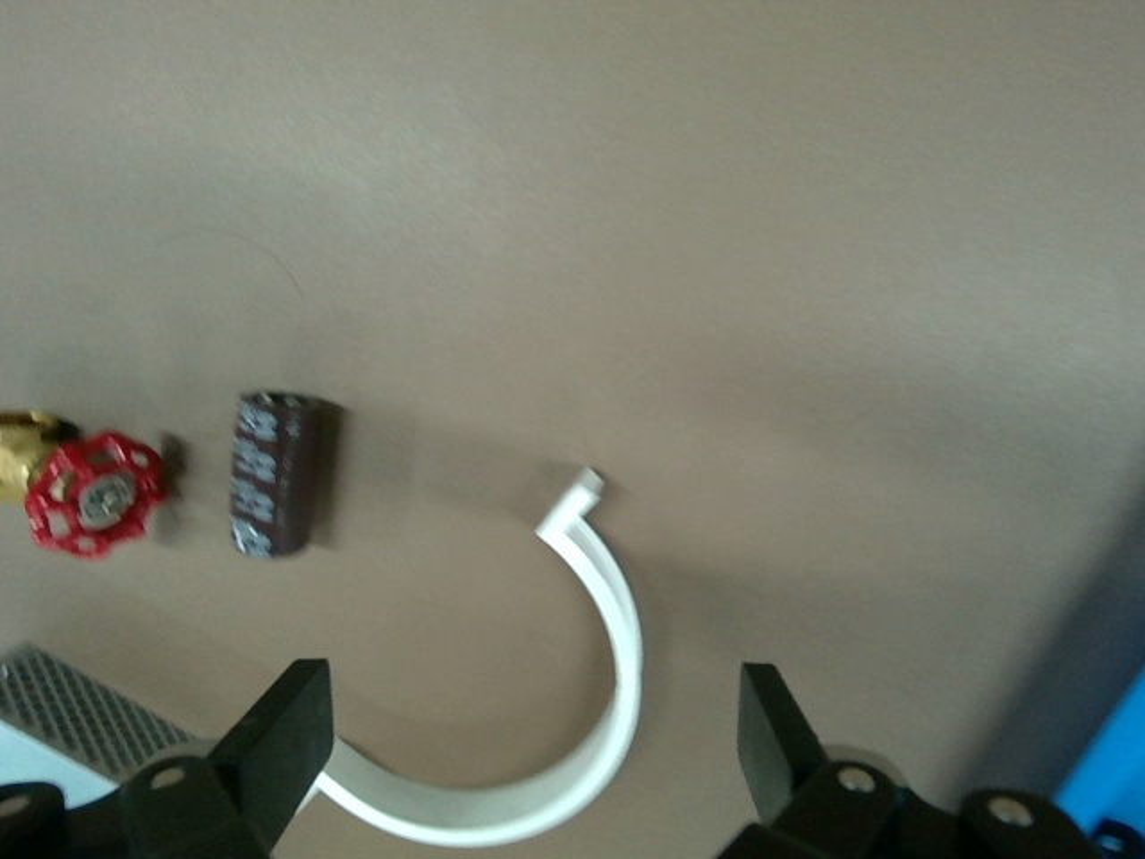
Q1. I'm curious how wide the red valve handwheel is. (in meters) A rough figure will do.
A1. Approx. 0.05 m.

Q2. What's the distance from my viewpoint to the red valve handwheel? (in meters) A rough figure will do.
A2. Approx. 0.26 m.

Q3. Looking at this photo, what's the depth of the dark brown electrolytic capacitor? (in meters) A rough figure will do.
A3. Approx. 0.26 m.

